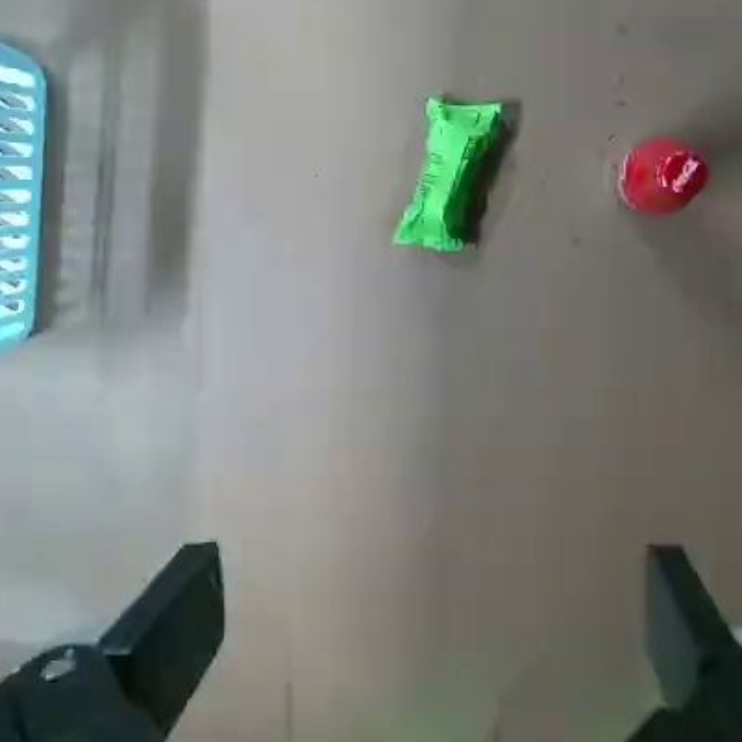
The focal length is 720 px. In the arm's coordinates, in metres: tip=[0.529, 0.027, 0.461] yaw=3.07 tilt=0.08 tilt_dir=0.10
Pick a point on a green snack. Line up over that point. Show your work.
Green snack: pixel (461, 130)
Where the gripper would land: (515, 295)
Error right in the image: about -0.039 m
Error up in the image: about 0.134 m
Image right, in the arm's axes = (cos(yaw), sin(yaw)) = (cos(3.07), sin(3.07)) = (-0.997, 0.072)
Image up, in the arm's axes = (-sin(yaw), cos(yaw)) = (-0.072, -0.997)
Move = error right * image right + error up * image up = -0.039 * (-0.997, 0.072) + 0.134 * (-0.072, -0.997) = (0.029, -0.136) m
Goal = tip + move = (0.529, 0.027) + (0.029, -0.136) = (0.558, -0.109) m
Distance to move = sqrt(0.029^2 + (-0.136)^2) = 0.139 m
Lined up before moving (within 0.02 m)? 0.139 >= 0.02, so no
